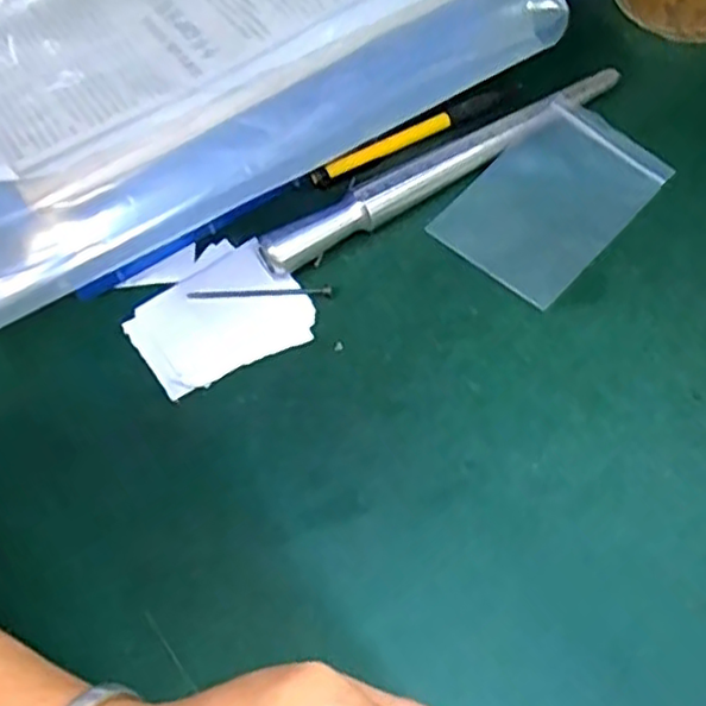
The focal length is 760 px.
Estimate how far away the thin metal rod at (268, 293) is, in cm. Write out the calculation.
Endpoints: (187, 293), (332, 291)
Actual span ≈ 7.6 cm
Span in pixels = sqrt((332 - 187)^2 + (293 - 291)^2) = 145 px
Depth = focal length * actual span / span in pixels = 760 * 7.6 / 145 = 39.8 cm
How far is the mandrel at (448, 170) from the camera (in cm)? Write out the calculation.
Endpoints: (264, 261), (618, 74)
Actual span ≈ 22.1 cm
Span in pixels = sqrt((618 - 264)^2 + (261 - 74)^2) = 400 px
Depth = focal length * actual span / span in pixels = 760 * 22.1 / 400 = 42.0 cm
